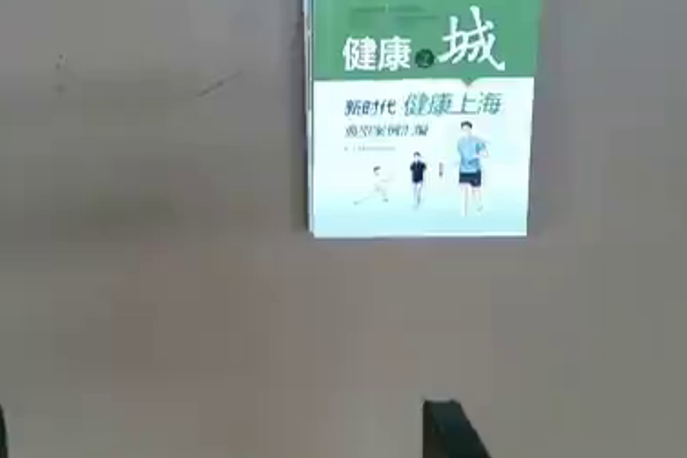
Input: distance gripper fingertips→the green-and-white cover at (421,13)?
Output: 433 millimetres
